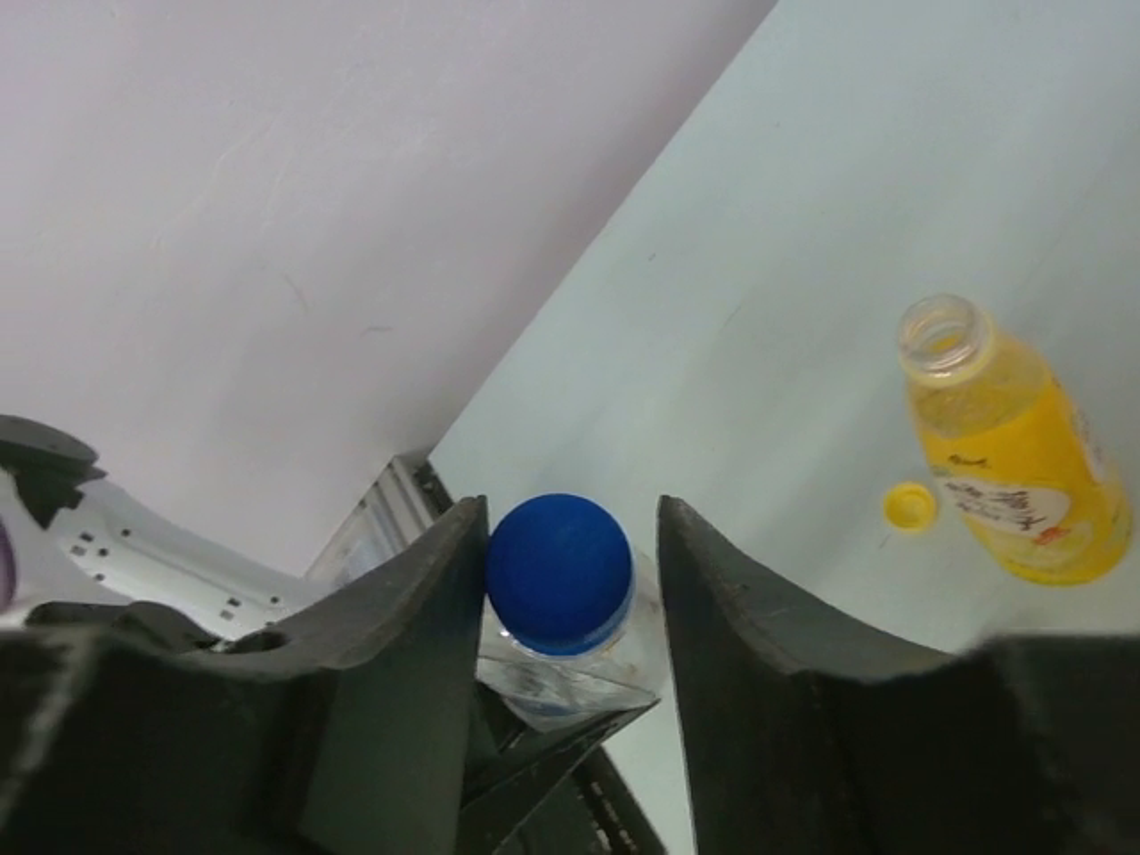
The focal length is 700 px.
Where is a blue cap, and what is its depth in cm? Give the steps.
Pixel: (560, 560)
Edges: (560, 494), (560, 654)
Size in the image = 654 - 494 = 160 px
Actual size ≈ 3.0 cm
Distance = focal length × actual size / size in the image = 700 × 3.0 / 160 = 13.1 cm
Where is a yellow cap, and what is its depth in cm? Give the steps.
Pixel: (909, 503)
Edges: (910, 483), (910, 529)
Size in the image = 529 - 483 = 46 px
Actual size ≈ 2.9 cm
Distance = focal length × actual size / size in the image = 700 × 2.9 / 46 = 44.1 cm
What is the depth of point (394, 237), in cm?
73.3
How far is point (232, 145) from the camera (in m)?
0.627
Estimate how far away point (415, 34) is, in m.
0.652
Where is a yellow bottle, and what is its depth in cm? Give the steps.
Pixel: (1016, 458)
Edges: (943, 486), (1068, 397)
Size in the image = √((1068 - 943)² + (486 - 397)²) = 153 px
Actual size ≈ 5.9 cm
Distance = focal length × actual size / size in the image = 700 × 5.9 / 153 = 27.0 cm
